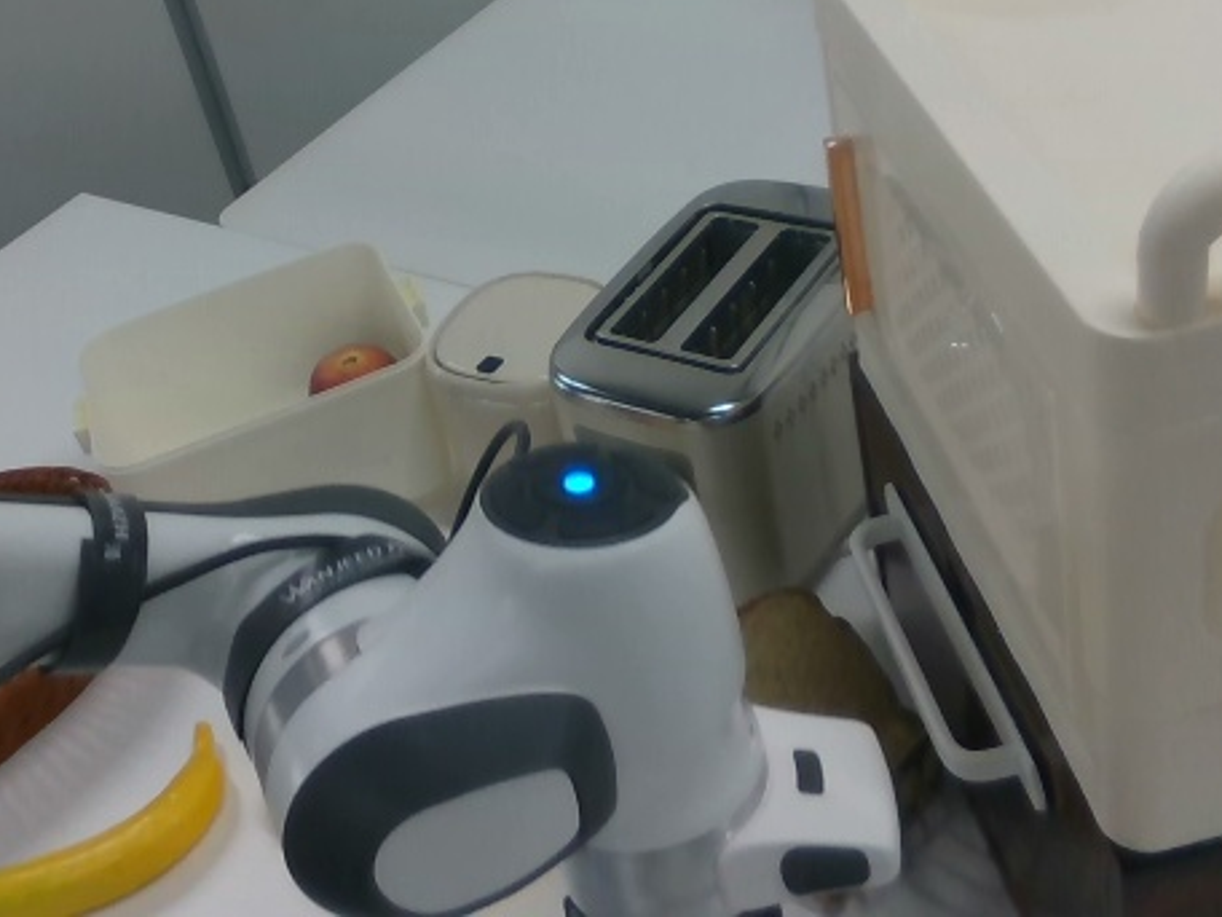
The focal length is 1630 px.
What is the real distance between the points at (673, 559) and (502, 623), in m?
0.06
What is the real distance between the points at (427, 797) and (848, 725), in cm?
20.1
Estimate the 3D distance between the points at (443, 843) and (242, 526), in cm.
15.1
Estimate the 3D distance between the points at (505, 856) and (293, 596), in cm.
12.0
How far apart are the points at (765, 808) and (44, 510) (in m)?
0.28
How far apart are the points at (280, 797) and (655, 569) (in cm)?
14.5
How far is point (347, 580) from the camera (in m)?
0.59
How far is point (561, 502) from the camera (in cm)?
54.6
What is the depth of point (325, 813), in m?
0.52
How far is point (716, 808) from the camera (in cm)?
57.7
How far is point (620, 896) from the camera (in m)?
0.59
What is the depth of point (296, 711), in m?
0.55
